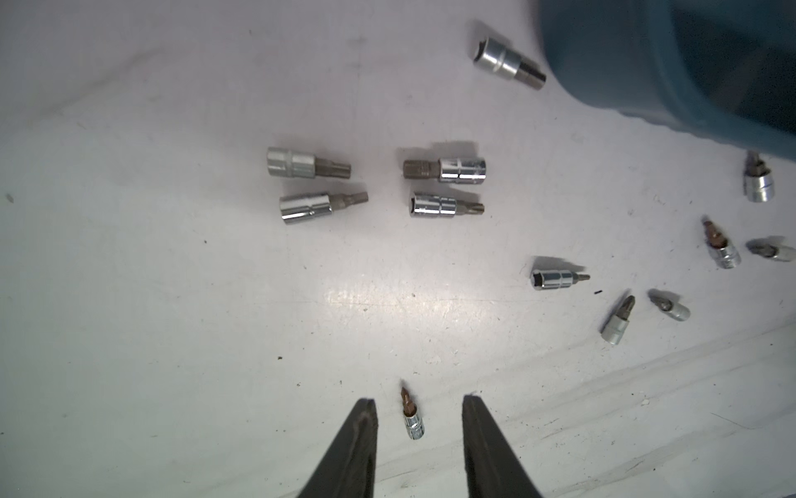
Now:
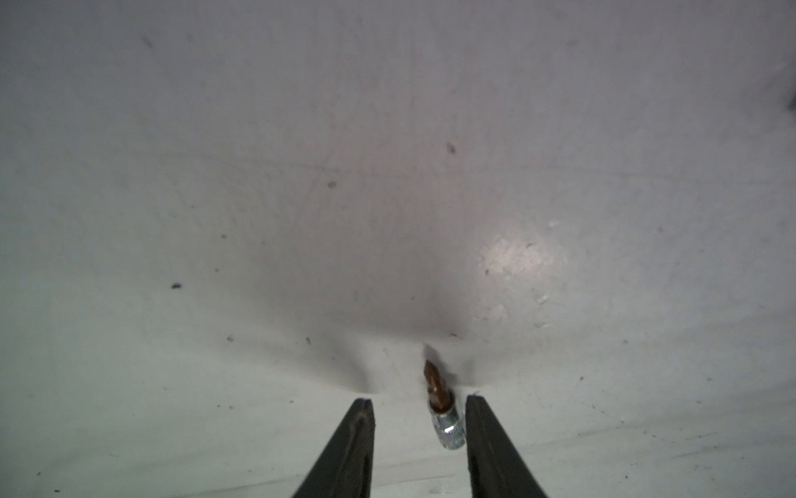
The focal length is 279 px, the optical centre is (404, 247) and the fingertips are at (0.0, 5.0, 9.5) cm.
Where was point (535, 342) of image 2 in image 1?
[455, 373]
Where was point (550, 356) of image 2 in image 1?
[463, 380]
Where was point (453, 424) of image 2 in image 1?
[416, 422]
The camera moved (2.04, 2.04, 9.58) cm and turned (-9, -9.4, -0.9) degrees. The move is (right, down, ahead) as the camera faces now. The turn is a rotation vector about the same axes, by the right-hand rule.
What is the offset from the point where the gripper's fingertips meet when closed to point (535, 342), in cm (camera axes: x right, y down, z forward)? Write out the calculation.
Match in image 1: (455, 373)
Lens distortion: small
Corrected for the turn = (455, 373) rotated by (9, 9.4, 0.9) degrees = (498, 329)
Parallax in x = 498 − 535 = -37 px
Pixels from centre = 498 − 404 = 94 px
Depth = (focal length × move right − pixels from centre × move ahead) ÷ parallax = (279 × 2.04 − 94 × 9.58) ÷ (-37) = (569.16 − 900.52) ÷ (-37) = -331.36 ÷ (-37) = 9.0 cm
Right of the camera ≈ 4.2 cm
Down from the camera ≈ 2.8 cm
Offset = (right, down, depth) − fingertips = (4.2, 2.8, 9.0) − (0.0, 5.0, 9.5) = (4.2, -2.2, -0.5) cm
Would the fingertips close on that exact spot? no
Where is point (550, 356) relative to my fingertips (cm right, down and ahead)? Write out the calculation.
Match in image 1: (463, 380)
Lens distortion: small
Corrected for the turn = (463, 380) rotated by (9, 9.4, 0.9) degrees = (506, 336)
Parallax in x = 506 − 550 = -44 px
Pixels from centre = 506 − 404 = 102 px
Depth = (focal length × move right − pixels from centre × move ahead) ÷ parallax = (279 × 2.04 − 102 × 9.58) ÷ (-44) = (569.16 − 977.16) ÷ (-44) = -408 ÷ (-44) = 9.3 cm
Right of the camera ≈ 4.9 cm
Down from the camera ≈ 3.4 cm
Offset = (right, down, depth) − fingertips = (4.9, 3.4, 9.3) − (0.0, 5.0, 9.5) = (4.9, -1.6, -0.2) cm
Would the fingertips close on that exact spot? maybe
